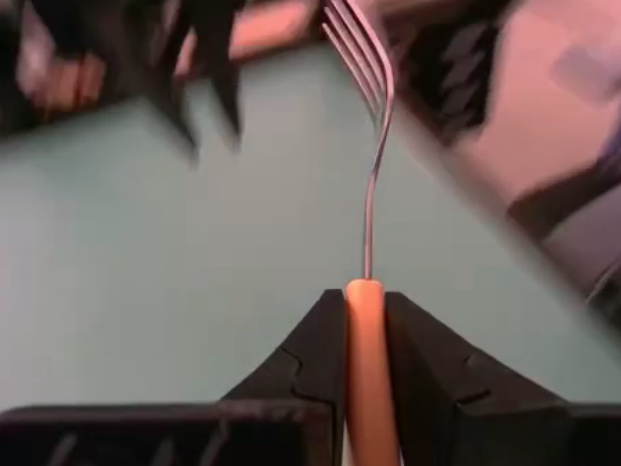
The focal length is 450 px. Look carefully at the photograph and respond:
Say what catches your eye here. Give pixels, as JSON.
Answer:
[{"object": "fork", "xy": [385, 129]}]

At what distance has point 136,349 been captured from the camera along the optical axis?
0.281 m

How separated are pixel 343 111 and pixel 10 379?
1.086 feet

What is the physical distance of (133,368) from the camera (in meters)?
0.271

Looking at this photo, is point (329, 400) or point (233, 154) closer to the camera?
point (329, 400)

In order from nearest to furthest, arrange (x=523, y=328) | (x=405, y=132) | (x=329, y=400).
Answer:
(x=329, y=400) → (x=523, y=328) → (x=405, y=132)

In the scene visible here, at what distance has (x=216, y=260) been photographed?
0.320 m

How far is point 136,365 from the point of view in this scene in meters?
0.273

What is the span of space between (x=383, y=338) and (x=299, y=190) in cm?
27.1

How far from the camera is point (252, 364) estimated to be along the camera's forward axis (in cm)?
26.1

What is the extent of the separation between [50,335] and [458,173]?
0.310m

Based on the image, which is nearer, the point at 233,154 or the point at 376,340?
the point at 376,340

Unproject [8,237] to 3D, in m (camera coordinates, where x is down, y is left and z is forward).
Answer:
(0.003, 0.246, 0.370)

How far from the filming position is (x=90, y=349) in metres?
0.285

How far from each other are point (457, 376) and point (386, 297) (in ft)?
0.121

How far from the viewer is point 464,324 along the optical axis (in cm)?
25.8

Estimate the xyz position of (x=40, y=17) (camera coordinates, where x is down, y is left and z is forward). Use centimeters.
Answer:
(-8.0, 10.0, 16.7)

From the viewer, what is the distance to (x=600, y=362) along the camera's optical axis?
0.761 feet
